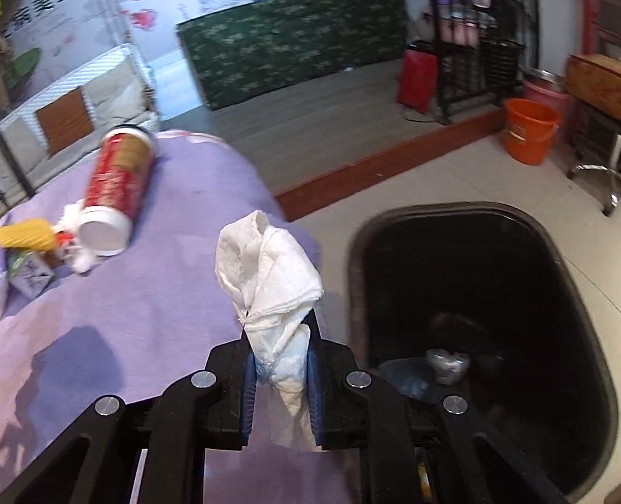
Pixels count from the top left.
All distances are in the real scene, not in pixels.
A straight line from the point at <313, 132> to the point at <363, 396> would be one hundred fifty-nine centimetres long.
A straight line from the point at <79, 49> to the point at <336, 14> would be two hundred ten centimetres long.
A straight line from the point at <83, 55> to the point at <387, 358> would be two hundred eighty-six centimetres long.
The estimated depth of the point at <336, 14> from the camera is one hundred ninety-seven centimetres.
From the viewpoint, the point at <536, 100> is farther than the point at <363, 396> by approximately one hundred sixteen centimetres.
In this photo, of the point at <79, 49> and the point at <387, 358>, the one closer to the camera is the point at <387, 358>.
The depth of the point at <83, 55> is one hundred sixty-eight centimetres.
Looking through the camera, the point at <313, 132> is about one hundred fifty-three centimetres away.
